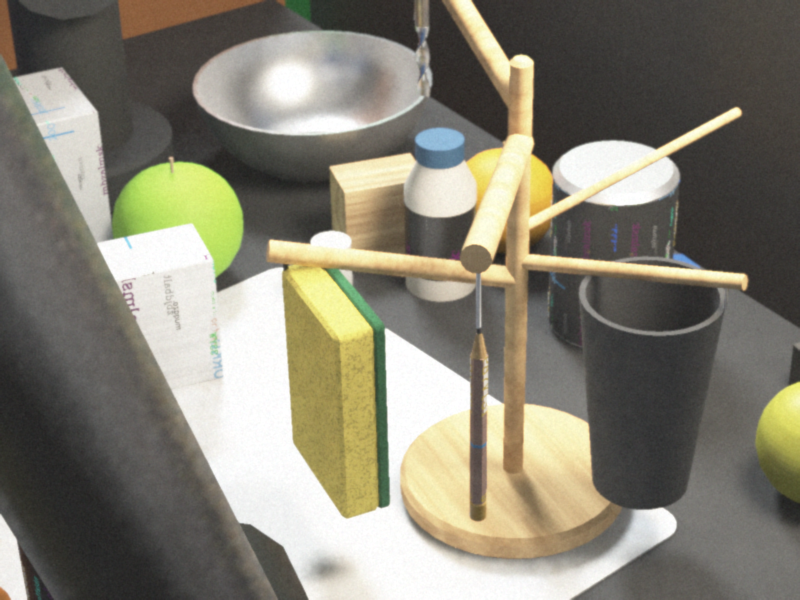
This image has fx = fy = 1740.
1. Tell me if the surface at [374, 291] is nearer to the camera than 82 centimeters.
No
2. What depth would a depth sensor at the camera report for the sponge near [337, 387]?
Approximately 81 centimeters
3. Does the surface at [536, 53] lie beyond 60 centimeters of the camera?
Yes
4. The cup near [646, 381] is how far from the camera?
Approximately 82 centimeters
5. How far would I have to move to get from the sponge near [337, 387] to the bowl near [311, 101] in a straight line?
Approximately 53 centimeters
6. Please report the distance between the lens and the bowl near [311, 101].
Approximately 131 centimeters
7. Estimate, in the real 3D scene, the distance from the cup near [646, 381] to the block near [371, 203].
Approximately 35 centimeters
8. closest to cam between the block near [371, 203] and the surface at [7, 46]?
The block near [371, 203]
